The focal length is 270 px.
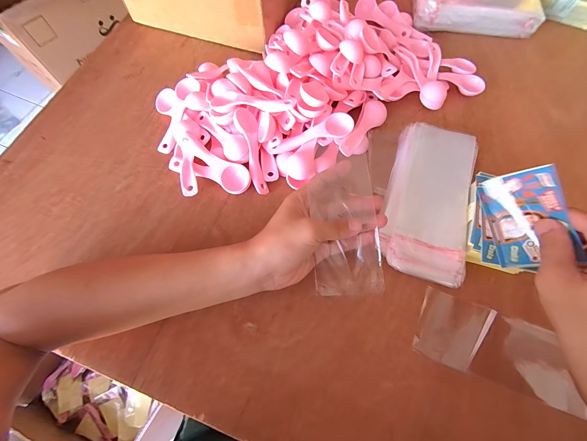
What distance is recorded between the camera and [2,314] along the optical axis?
225 mm

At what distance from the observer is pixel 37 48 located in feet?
4.737

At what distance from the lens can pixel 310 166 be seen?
0.348 meters

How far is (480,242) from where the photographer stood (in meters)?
0.287

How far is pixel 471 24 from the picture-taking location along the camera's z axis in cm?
45.3

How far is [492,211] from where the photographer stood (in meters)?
0.291

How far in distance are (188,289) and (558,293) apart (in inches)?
12.38

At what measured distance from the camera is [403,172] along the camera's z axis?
0.350 metres

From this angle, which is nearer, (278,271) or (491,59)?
(278,271)

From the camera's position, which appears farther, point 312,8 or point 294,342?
point 312,8

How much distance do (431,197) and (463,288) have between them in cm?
11.3

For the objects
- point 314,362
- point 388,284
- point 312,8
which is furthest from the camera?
point 312,8

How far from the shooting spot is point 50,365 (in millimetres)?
833

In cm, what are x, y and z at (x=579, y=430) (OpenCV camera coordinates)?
(27.2, 20.0, 25.6)

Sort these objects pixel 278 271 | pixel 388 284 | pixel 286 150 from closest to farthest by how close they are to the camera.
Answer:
1. pixel 278 271
2. pixel 388 284
3. pixel 286 150

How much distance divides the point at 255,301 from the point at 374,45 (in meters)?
0.383

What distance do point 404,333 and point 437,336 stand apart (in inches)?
1.39

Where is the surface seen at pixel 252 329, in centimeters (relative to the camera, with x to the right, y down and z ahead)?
(-4.5, 11.9, 29.5)

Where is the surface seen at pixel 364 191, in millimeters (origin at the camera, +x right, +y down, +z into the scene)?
(78, -32, 296)

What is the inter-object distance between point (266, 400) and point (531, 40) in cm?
70.0

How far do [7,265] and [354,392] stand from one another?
43.2cm

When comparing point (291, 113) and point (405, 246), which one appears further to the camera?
point (291, 113)

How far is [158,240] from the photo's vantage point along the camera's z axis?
0.334 metres
